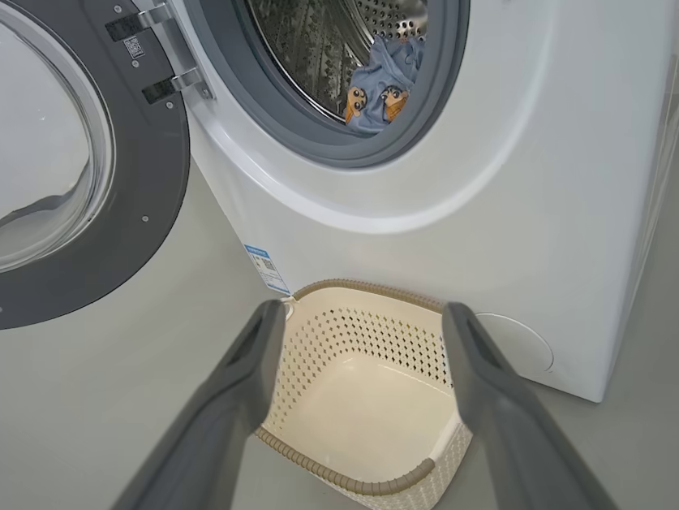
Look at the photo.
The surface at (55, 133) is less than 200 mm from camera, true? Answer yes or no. no
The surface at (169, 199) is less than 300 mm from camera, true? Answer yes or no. no
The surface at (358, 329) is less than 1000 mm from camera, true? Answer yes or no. yes
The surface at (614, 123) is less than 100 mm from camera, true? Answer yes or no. no
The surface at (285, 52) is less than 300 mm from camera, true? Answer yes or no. no
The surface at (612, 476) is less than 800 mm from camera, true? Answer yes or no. yes
